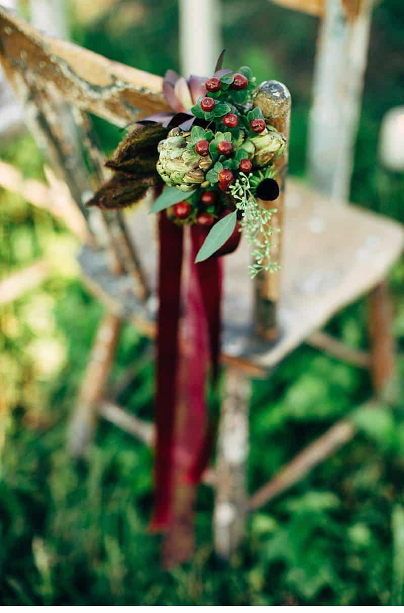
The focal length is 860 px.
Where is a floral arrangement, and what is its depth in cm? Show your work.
Position in the image: (212, 212)
Opposite edges: (165, 528), (220, 57)
Apparent span = √((220 − 165)² + (528 − 57)²) = 474 px
Real span ≈ 37.3 cm
Depth = focal length × real span ÷ apparent span = 860 × 37.3 ÷ 474 = 67.7 cm
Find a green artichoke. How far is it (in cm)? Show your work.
Position in the image: (181, 162)
Opposite edges: (167, 135), (194, 187)
Apparent span = √((194 − 167)² + (187 − 135)²) = 59 px
Real span ≈ 4.2 cm
Depth = focal length × real span ÷ apparent span = 860 × 4.2 ÷ 59 = 61.2 cm
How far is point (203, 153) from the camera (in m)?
0.602
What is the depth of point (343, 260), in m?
0.972
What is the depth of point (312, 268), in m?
0.966
